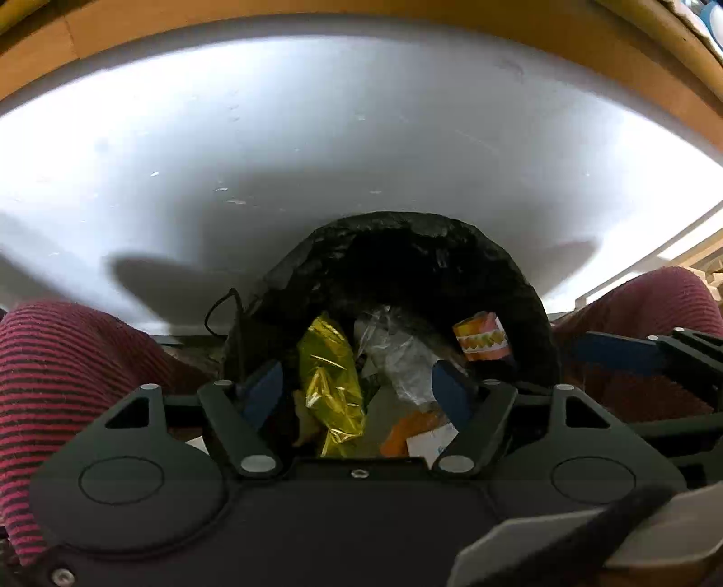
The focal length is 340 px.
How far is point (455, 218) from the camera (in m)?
0.313
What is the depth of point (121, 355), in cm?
18.5
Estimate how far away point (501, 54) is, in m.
0.151
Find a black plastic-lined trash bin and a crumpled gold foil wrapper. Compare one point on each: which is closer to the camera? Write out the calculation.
Black plastic-lined trash bin: pixel (406, 252), depth: about 32.3 cm
Crumpled gold foil wrapper: pixel (332, 384), depth: about 28.6 cm
Depths: 28.6 < 32.3
Answer: crumpled gold foil wrapper
